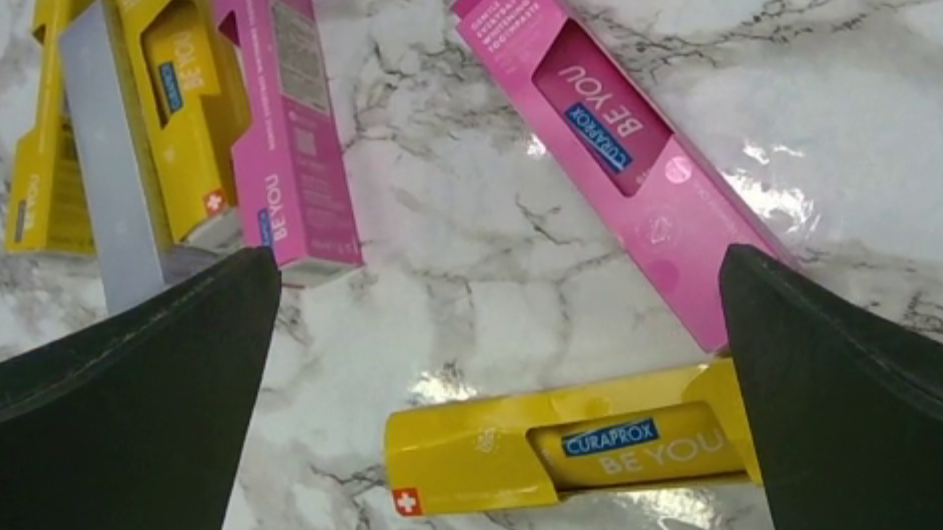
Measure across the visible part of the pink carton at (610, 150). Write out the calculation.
Real span ≈ 4.0 cm
Endpoints: (574, 181), (659, 111)
Span in pixels = sqrt((659 - 574)^2 + (181 - 111)^2) = 110 px
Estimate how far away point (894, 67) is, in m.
0.263
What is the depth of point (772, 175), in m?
0.274
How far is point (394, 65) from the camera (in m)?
0.361
